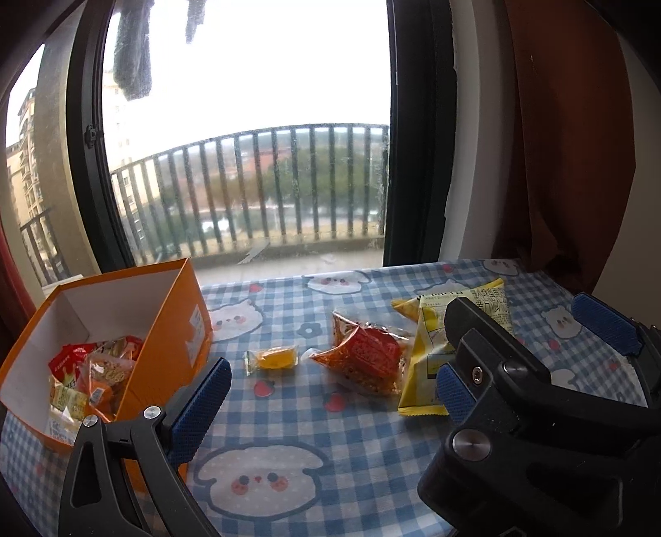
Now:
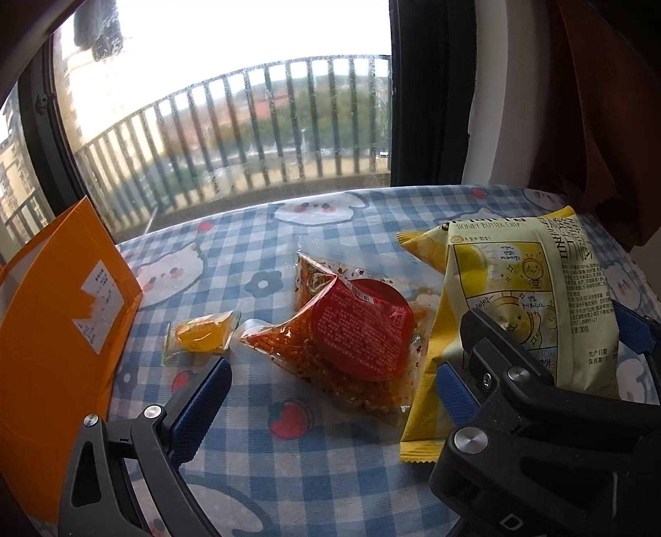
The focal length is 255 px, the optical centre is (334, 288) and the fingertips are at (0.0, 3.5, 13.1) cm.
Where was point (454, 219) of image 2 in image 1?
[426, 290]
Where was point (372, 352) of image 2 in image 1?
[380, 363]
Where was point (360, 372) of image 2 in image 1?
[374, 372]
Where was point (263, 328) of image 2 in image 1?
[320, 352]
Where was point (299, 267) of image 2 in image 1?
[334, 321]
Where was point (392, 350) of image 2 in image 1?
[389, 363]
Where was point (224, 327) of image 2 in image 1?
[292, 353]
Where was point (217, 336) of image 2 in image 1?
[289, 358]
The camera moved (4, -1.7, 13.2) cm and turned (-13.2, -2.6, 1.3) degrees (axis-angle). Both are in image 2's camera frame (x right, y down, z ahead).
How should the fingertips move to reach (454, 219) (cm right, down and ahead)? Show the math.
Same point in image 1: (426, 290)
Lens distortion: too large to triangulate
Depth ≈ 24.2 cm
Right of the camera ≈ 12.7 cm
Down from the camera ≈ -7.4 cm
Offset = (right, down, depth) - fingertips = (12.7, -7.4, 24.2) - (0.0, 3.5, 13.1) = (12.7, -10.9, 11.1) cm
Is that point where the fingertips would close? no
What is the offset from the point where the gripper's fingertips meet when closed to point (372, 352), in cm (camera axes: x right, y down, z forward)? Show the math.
Same point in image 1: (380, 363)
Lens distortion: too large to triangulate
Depth ≈ 13.5 cm
Right of the camera = (x - centre x) * depth / focal length = (372 - 334) * 13.5 / 255 = 2.0 cm
Down from the camera = (y - centre y) * depth / focal length = (352 - 288) * 13.5 / 255 = 3.4 cm
Offset = (right, down, depth) - fingertips = (2.0, 3.4, 13.5) - (0.0, 3.5, 13.1) = (2.0, -0.1, 0.4) cm
Is that point where the fingertips would close? maybe
